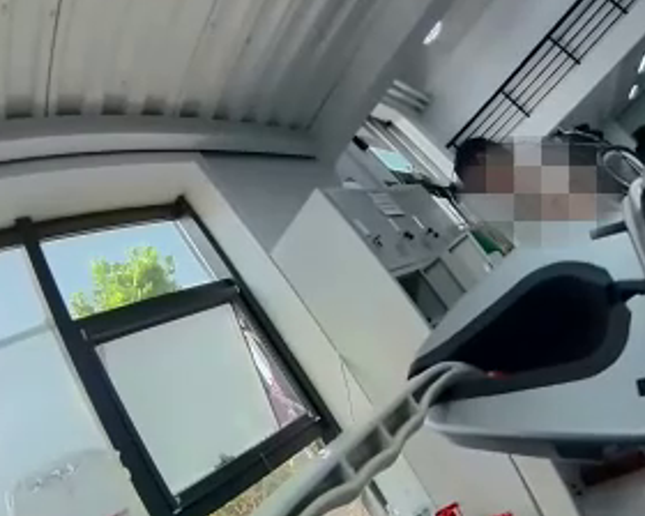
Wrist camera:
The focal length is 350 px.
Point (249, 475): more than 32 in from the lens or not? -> yes
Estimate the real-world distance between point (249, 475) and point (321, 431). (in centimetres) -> around 46.2 cm
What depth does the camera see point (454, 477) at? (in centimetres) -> around 119.4 cm
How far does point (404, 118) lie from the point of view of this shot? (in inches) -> around 291.5 in
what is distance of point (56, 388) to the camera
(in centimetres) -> around 98.4 cm
